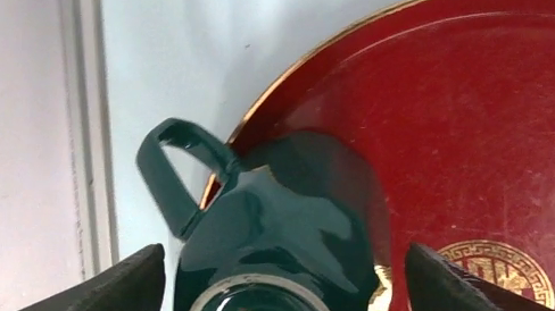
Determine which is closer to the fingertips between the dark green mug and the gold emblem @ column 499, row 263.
The dark green mug is closer.
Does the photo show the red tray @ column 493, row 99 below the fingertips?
No.
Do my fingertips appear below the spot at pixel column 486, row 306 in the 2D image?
No.
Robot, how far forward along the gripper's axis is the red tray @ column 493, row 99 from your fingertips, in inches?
It's 3.3 inches.
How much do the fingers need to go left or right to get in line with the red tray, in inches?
Roughly 3.7 inches right.
